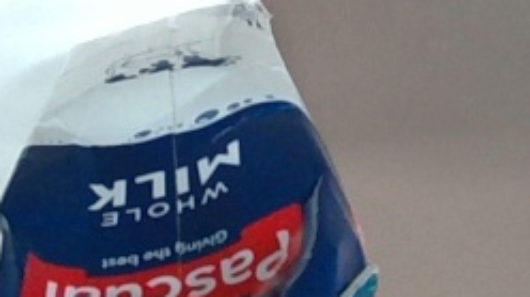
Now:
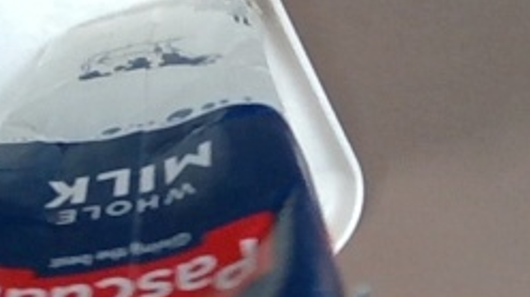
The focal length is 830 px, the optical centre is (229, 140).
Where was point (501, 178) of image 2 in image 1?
[440, 253]
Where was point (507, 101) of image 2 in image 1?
[452, 192]
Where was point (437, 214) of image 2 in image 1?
[383, 273]
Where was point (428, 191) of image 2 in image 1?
[378, 253]
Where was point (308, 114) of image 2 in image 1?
hidden
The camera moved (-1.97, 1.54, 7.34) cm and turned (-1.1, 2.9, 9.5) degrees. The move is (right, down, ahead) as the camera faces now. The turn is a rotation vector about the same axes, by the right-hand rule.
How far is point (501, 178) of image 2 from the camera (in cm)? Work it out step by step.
Same point in image 1: (440, 253)
Lens distortion: small
Corrected for the turn = (440, 253) rotated by (1.1, -2.9, -9.5) degrees = (410, 203)
Disparity in x = 410 − 501 = -91 px
Pixels from centre = 410 − 229 = 181 px
Depth = (focal length × move right − pixels from centre × move ahead) / disparity = (830 × (-1.97) − 181 × 7.34) / (-91) = (-1635.1 − 1328.54) / (-91) = -2963.64 / (-91) = 32.6 cm
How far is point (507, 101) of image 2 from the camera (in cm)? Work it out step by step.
Same point in image 1: (452, 192)
Lens distortion: small
Corrected for the turn = (452, 192) rotated by (1.1, -2.9, -9.5) degrees = (412, 142)
Disparity in x = 412 − 507 = -95 px
Pixels from centre = 412 − 229 = 183 px
Depth = (focal length × move right − pixels from centre × move ahead) / disparity = (830 × (-1.97) − 183 × 7.34) / (-95) = (-1635.1 − 1343.22) / (-95) = -2978.32 / (-95) = 31.4 cm
